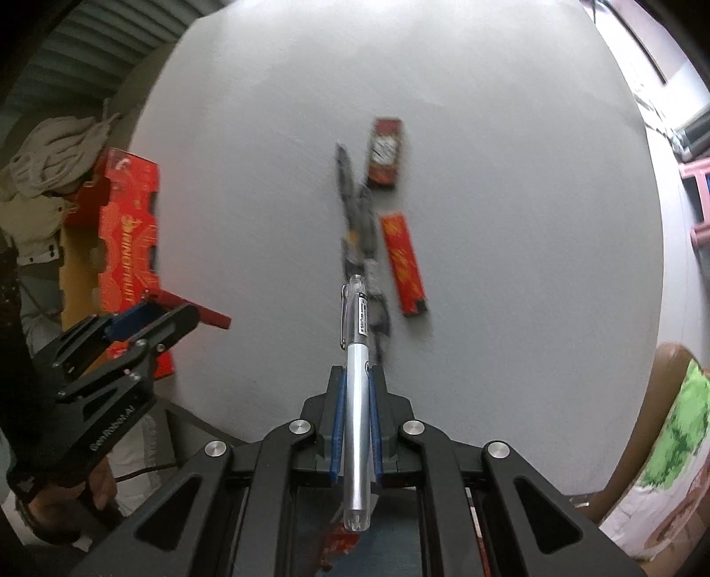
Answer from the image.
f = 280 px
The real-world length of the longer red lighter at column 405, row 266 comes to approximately 7.5 cm.
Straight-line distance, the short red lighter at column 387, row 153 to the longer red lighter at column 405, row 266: 9.2 cm.
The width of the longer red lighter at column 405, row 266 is 1.9 cm.
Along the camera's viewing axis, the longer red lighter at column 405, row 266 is 19.0 cm out.
